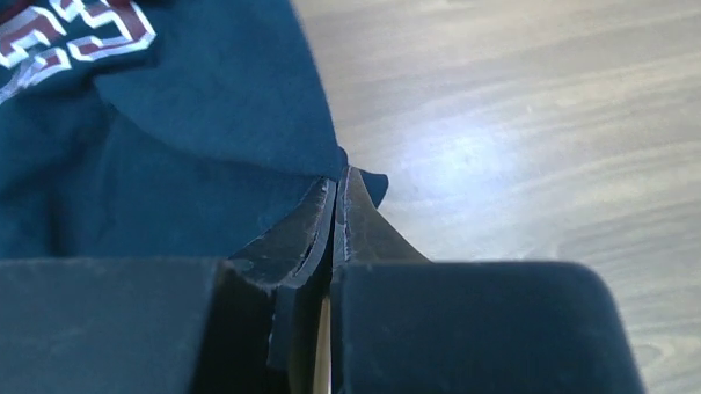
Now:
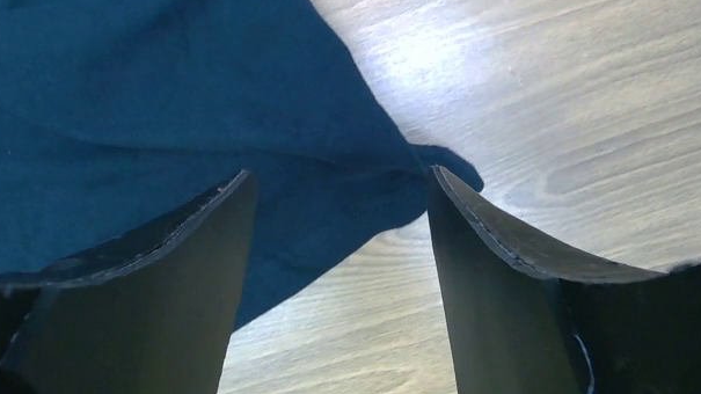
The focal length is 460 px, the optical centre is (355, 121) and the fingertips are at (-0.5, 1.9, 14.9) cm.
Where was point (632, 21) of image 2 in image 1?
[622, 134]
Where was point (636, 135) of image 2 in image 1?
[627, 219]
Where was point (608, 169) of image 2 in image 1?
[607, 244]
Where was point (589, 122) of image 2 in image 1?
[592, 206]
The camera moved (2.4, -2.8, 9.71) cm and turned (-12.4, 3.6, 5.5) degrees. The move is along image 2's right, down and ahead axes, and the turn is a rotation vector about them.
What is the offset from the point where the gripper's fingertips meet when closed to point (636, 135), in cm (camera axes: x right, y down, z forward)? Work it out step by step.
In image 1: (627, 219)
Lens distortion: small
Without the rotation = (627, 219) rotated by (12.4, -3.6, -5.5) degrees = (588, 93)
Shift in x = 588 - 636 = -48 px
Pixels from centre = 588 - 355 = 233 px
Depth = (focal length · move right - pixels from centre · move ahead) / shift = (460 · 2.4 - 233 · 9.71) / (-48) = (1104 - 2262.43) / (-48) = -1158.43 / (-48) = 24.1 cm
Right of the camera ≈ 14.9 cm
Down from the camera ≈ 0.7 cm
Offset = (right, down, depth) - fingertips = (14.9, 0.7, 24.1) - (-0.5, 1.9, 14.9) = (15.4, -1.2, 9.2) cm
Between the fingers? no
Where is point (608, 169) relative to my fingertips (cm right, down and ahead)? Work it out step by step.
In image 1: (607, 244)
Lens distortion: small
Without the rotation = (607, 244) rotated by (12.4, -3.6, -5.5) degrees = (570, 118)
Shift in y = 118 - 169 = -51 px
Pixels from centre = 118 - 121 = -3 px
Depth = (focal length · move down - pixels from centre · move ahead) / shift = (460 · (-2.8) - (-3) · 9.71) / (-51) = (-1288 - (-29.13)) / (-51) = -1258.87 / (-51) = 24.7 cm
Right of the camera ≈ 13.8 cm
Down from the camera ≈ 2.6 cm
Offset = (right, down, depth) - fingertips = (13.8, 2.6, 24.7) - (-0.5, 1.9, 14.9) = (14.3, 0.7, 9.8) cm
Between the fingers? no
